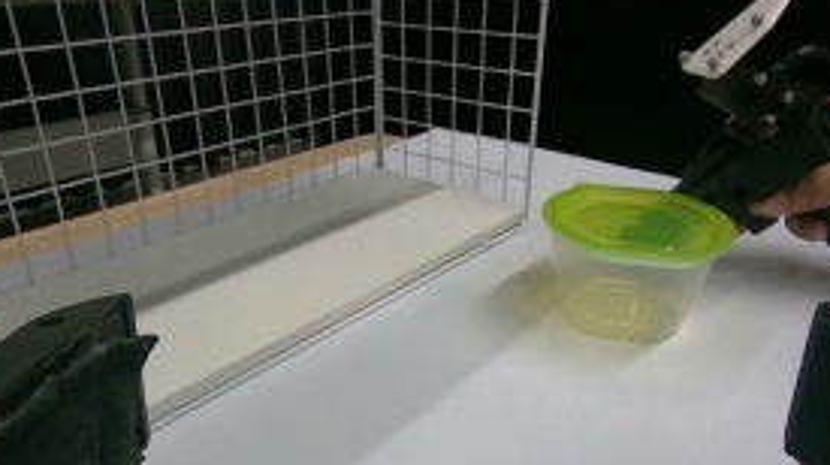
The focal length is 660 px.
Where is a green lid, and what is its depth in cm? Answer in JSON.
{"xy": [632, 224], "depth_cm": 40.2}
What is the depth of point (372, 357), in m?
0.353
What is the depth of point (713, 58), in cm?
36.5
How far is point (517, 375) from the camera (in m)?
0.340
